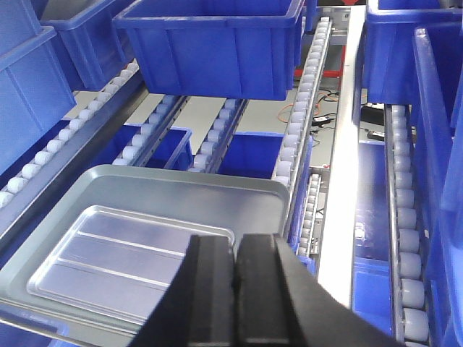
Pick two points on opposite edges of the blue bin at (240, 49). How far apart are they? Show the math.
Physical size ≈ 33.5 cm
Opposite edges: (134, 49), (299, 49)
Apparent size = 299 − 134 = 165 px
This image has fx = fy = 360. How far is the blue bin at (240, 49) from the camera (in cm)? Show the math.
Depth = focal length × physical size / apparent size = 360 × 33.5 / 165 = 73.1 cm
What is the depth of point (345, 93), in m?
0.68
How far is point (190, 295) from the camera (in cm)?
8.4
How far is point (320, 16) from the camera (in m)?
1.05
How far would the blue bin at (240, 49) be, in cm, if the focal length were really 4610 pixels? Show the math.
Depth = focal length × physical size / apparent size = 4610 × 33.5 / 165 = 936.0 cm
